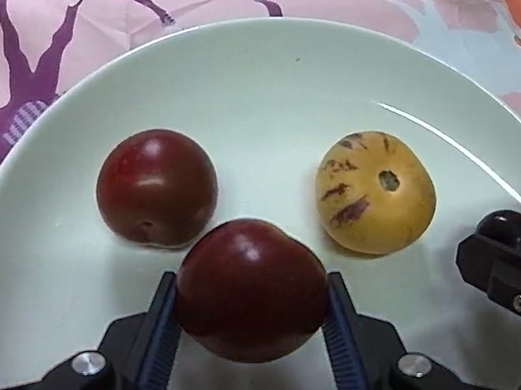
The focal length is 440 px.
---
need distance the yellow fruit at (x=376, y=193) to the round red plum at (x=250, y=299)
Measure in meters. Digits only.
0.064
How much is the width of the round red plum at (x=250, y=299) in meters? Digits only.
0.038
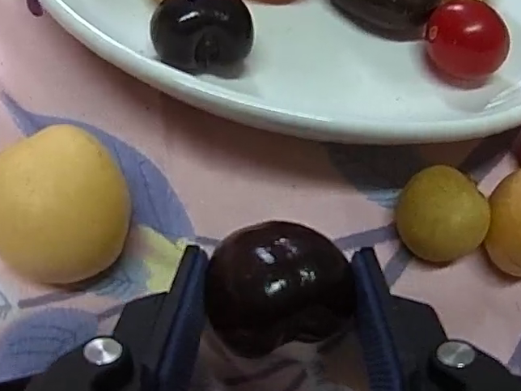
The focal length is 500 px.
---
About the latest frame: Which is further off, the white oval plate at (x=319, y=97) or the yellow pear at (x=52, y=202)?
white oval plate
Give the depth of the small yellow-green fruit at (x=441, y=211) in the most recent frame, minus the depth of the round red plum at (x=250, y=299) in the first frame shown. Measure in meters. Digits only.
0.029
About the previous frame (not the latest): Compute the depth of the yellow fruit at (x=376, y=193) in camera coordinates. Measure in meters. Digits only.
0.142
